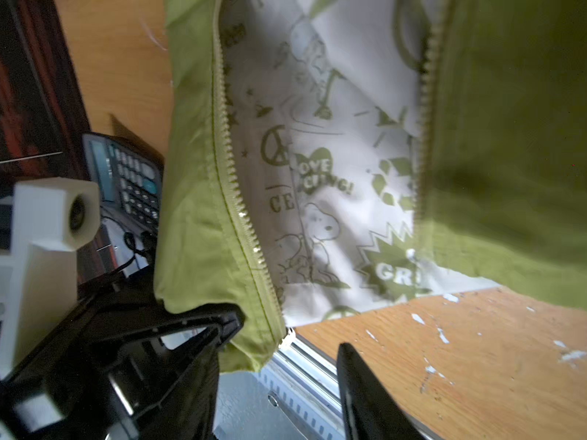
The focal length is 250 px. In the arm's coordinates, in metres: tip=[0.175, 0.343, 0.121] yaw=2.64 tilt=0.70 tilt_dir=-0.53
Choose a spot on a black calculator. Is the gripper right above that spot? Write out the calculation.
Black calculator: at (128, 171)
Where the gripper would land: (364, 248)
Error right in the picture ≈ -0.337 m
Error up in the picture ≈ -0.010 m (as if seen from straight overhead; perspective puts the point's pixel above the landing spot)
Picture right, in the arm's axes = (cos(yaw), sin(yaw)) = (cos(2.64), sin(2.64)) = (-0.877, 0.481)
Picture up, in the arm's axes = (-sin(yaw), cos(yaw)) = (-0.481, -0.877)
Move = error right * picture right + error up * picture up = -0.337 * (-0.877, 0.481) + (-0.010) * (-0.481, -0.877) = (0.300, -0.153) m
New position = tip + move = (0.175, 0.343) + (0.300, -0.153) = (0.475, 0.190) m
Length of the move = sqrt(0.300^2 + (-0.153)^2) = 0.337 m
Lined up (within 0.02 m)? 0.337 >= 0.02, so no
